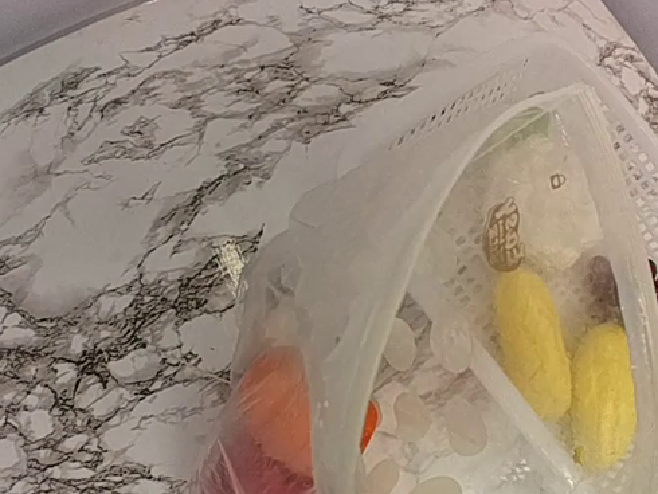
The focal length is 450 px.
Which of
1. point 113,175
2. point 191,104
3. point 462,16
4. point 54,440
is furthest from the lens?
point 462,16

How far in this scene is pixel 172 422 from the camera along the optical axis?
0.287 metres

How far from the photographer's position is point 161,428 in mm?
284

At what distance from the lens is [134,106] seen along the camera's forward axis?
35.6cm

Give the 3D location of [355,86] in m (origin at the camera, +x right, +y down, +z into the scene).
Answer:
(0.023, -0.145, 0.394)

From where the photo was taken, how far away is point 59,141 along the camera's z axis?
33.7 centimetres

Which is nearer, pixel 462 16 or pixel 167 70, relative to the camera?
pixel 167 70

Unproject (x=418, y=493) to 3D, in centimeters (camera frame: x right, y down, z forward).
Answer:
(6.4, 17.7, 28.9)

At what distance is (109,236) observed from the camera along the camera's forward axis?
320 millimetres

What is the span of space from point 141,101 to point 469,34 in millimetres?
340

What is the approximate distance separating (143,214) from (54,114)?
0.455ft

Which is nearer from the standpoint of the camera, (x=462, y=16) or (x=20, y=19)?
(x=20, y=19)

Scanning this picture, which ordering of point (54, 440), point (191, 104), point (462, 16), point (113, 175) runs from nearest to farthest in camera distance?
point (54, 440) < point (113, 175) < point (191, 104) < point (462, 16)

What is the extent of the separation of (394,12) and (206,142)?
246 mm

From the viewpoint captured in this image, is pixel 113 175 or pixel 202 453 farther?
pixel 113 175

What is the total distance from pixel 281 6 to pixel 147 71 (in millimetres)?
149

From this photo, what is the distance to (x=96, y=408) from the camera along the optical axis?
0.281m

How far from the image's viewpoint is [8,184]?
318mm

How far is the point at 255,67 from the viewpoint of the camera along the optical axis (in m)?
0.385

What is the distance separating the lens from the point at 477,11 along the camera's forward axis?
45.9 centimetres

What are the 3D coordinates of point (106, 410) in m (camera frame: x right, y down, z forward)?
(-0.159, 0.113, 0.282)

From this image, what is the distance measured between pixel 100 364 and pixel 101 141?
18.1cm

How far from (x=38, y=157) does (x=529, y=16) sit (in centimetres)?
55.5
